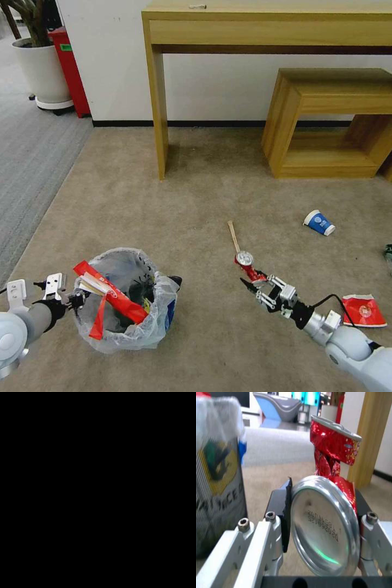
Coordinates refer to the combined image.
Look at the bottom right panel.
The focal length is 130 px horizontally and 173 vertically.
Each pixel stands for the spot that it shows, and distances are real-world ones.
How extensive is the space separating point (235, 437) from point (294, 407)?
286.63 inches

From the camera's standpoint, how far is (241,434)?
0.353m

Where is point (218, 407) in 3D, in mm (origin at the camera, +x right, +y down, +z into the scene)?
(-158, -131, 288)

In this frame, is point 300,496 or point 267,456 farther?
point 267,456

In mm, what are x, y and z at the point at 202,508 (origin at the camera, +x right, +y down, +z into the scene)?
(-224, 33, 340)

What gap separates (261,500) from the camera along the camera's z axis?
0.680m

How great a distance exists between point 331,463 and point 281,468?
0.985 metres

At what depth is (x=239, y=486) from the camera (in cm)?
40.1

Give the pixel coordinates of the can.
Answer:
(327, 509)

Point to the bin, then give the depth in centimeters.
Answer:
(208, 481), 32.6 centimeters

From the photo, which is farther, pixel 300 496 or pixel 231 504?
pixel 231 504

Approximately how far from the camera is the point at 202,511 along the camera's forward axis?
34.3cm

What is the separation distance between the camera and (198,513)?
13.36 inches

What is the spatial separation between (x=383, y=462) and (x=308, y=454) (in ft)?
2.735

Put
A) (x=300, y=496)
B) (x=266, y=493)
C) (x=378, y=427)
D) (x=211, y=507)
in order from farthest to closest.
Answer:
1. (x=378, y=427)
2. (x=266, y=493)
3. (x=211, y=507)
4. (x=300, y=496)

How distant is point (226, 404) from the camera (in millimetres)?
299

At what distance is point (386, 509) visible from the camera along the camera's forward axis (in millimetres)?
774

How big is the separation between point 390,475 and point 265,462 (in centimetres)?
120.9

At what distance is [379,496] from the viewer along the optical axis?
92.2cm
